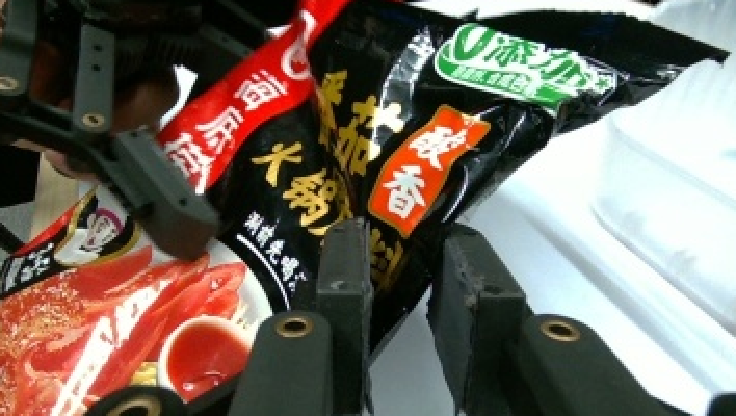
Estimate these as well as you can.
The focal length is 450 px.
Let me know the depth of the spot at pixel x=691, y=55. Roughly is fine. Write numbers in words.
ten centimetres

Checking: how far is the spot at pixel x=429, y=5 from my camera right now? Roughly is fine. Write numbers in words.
forty-six centimetres

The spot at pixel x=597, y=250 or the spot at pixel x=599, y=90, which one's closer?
the spot at pixel x=599, y=90

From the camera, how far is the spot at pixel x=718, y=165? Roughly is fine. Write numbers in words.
twenty-five centimetres

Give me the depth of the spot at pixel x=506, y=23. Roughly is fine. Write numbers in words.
twelve centimetres

